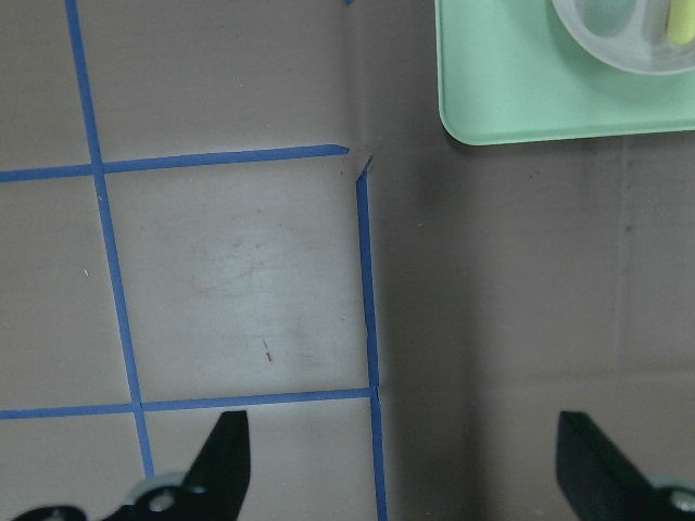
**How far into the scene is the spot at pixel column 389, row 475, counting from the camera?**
53.0 centimeters.

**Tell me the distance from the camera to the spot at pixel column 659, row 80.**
44.5 centimeters.

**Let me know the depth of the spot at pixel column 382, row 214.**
47.4 centimeters.

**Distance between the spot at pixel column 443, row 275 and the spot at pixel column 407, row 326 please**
6.1 centimeters.

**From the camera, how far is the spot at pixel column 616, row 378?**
50.4 centimeters.

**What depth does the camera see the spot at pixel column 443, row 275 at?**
48.5 centimeters.

